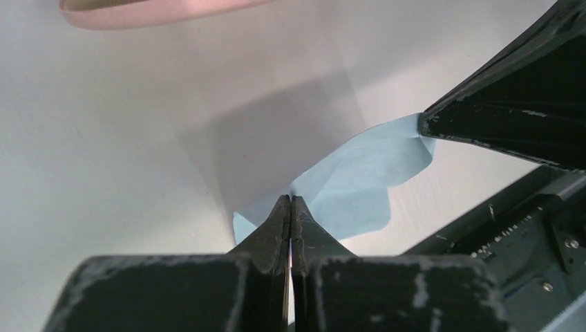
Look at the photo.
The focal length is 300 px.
point column 262, row 120 or point column 229, row 289 in front: point column 229, row 289
point column 266, row 173 z-depth: 0.227 meters
point-to-point distance point column 470, row 61–point column 266, row 173: 0.227 meters
lens-to-point column 501, row 131 distance: 0.150 meters
Distance (point column 247, row 104, point column 229, row 289): 0.202 meters
